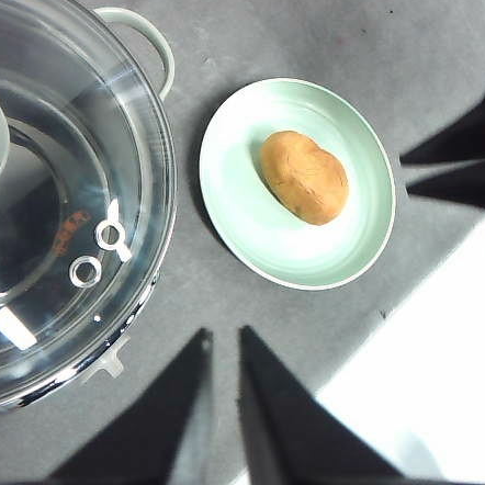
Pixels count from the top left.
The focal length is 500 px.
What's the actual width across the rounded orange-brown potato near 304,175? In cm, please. ~6 centimeters
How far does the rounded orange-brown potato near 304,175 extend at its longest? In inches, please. ~4 inches
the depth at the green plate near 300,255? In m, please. ~0.47 meters
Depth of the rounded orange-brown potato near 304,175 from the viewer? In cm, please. ~44 centimeters
